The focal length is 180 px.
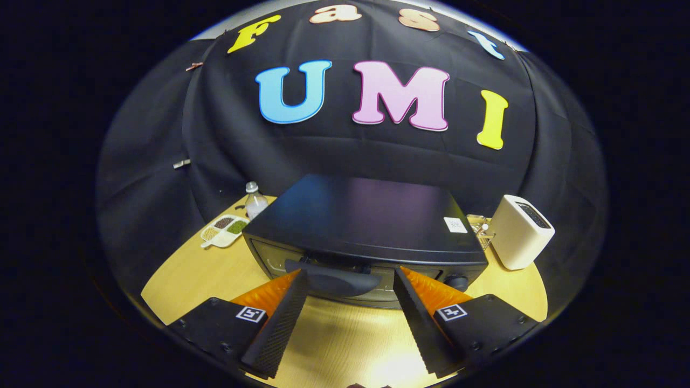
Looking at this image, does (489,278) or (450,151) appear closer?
(489,278)

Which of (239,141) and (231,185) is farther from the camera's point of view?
(231,185)

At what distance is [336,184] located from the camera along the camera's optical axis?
328mm

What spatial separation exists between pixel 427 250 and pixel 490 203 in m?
0.788

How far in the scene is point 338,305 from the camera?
0.898 ft

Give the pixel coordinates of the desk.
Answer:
(334,345)

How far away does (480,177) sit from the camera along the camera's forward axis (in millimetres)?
612

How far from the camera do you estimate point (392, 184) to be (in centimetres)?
33.3

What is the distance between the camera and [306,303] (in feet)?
0.901

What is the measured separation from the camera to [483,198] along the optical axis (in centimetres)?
65.8

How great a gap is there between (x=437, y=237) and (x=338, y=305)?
230 mm

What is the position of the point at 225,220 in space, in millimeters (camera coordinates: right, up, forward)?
(-416, -72, 482)

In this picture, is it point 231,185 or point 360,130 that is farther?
point 231,185

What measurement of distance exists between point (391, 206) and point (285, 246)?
15.9cm

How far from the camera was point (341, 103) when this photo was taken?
544 mm

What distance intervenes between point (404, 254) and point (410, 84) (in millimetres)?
644

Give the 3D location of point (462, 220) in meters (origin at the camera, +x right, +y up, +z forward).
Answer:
(0.166, -0.033, 0.221)

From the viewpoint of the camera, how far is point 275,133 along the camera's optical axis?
60.8cm

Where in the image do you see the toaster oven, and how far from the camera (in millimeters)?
(366, 226), 214 millimeters
